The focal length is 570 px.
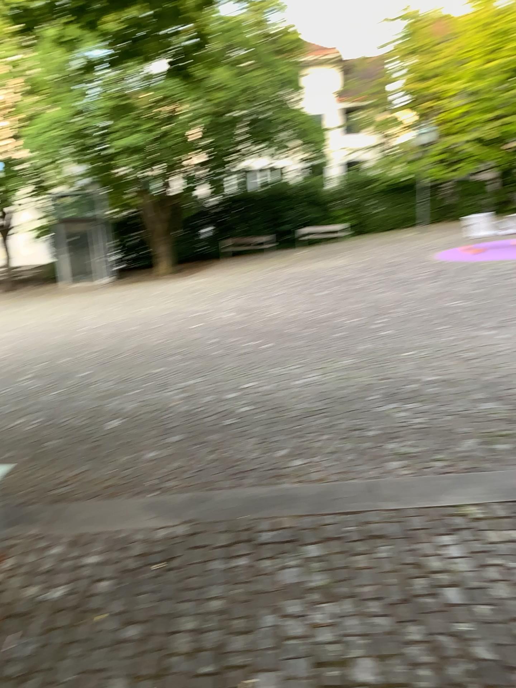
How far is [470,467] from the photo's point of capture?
3.39 metres

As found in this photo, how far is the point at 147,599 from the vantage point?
2.37 m

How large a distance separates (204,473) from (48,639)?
1.76m

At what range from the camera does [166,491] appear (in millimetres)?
3592

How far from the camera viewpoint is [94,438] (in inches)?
191

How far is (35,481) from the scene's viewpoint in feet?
13.3

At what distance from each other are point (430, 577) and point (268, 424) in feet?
7.96

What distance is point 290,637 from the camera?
2.08m

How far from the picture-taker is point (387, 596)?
7.37 feet

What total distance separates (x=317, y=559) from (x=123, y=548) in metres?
0.95

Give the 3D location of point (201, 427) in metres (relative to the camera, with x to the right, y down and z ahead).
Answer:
(-0.48, 0.71, 4.80)

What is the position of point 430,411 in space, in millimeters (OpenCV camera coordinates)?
(1319, 534, 4418)

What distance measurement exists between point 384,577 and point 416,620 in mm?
268

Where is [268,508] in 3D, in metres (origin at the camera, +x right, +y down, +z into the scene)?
(0.05, 0.87, 3.01)

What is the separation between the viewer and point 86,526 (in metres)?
3.04

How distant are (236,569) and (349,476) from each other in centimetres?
123

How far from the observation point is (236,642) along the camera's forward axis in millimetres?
2084
